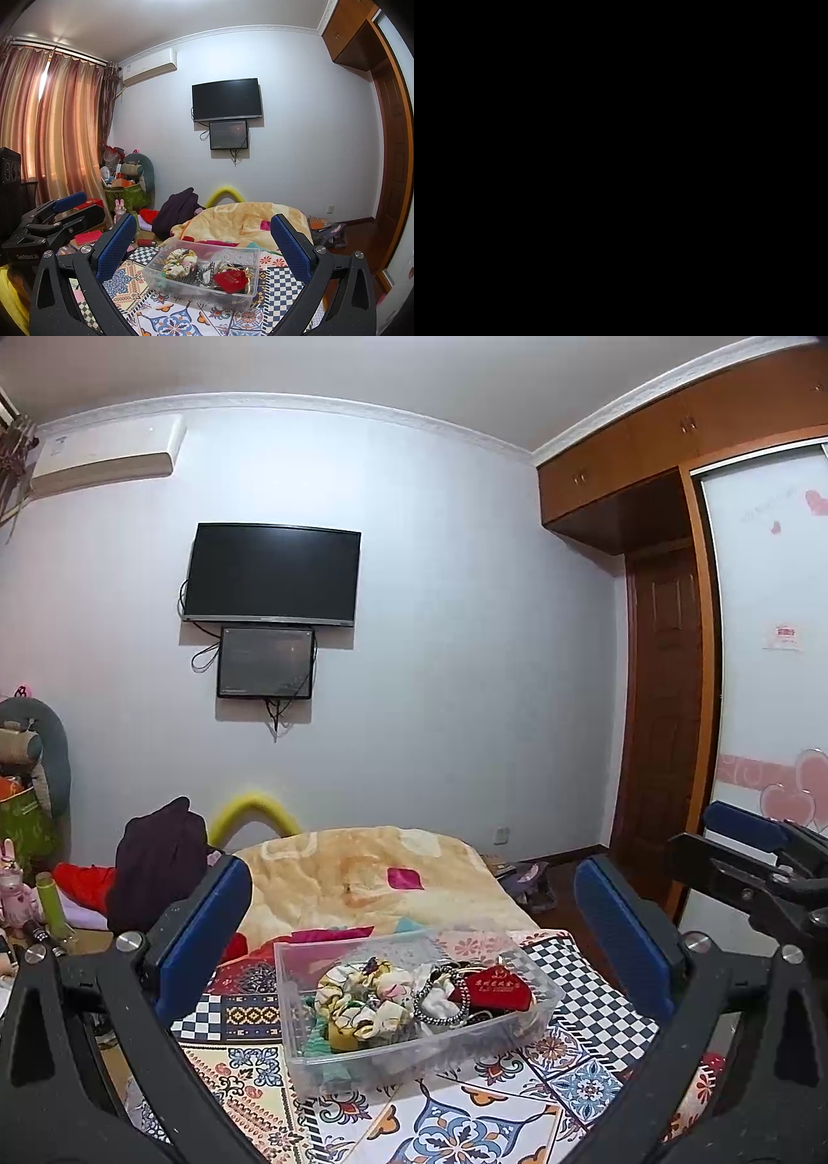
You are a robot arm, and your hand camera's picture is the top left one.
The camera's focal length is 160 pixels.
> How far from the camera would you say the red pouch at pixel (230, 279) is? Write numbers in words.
twenty-seven centimetres
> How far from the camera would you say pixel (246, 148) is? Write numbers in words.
one hundred fifty-seven centimetres
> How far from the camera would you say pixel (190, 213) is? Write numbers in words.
one hundred seven centimetres
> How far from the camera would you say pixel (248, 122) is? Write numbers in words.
one hundred fifty-eight centimetres
